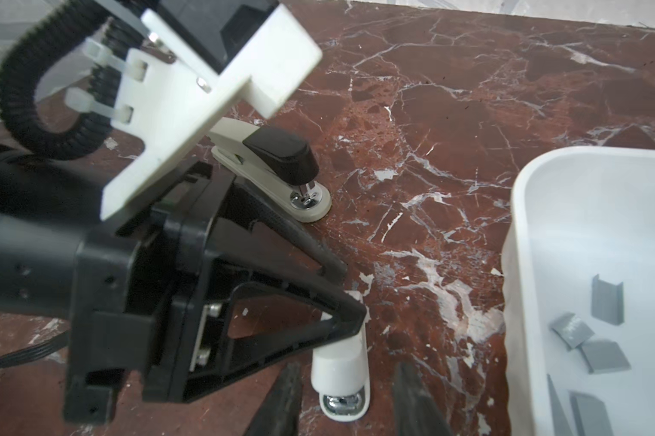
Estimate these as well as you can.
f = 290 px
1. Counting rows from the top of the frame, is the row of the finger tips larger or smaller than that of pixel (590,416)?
Smaller.
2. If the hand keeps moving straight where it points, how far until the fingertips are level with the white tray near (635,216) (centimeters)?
9.6 cm.
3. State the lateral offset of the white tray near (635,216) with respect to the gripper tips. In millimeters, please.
185 mm right.
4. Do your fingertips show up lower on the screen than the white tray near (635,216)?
Yes.
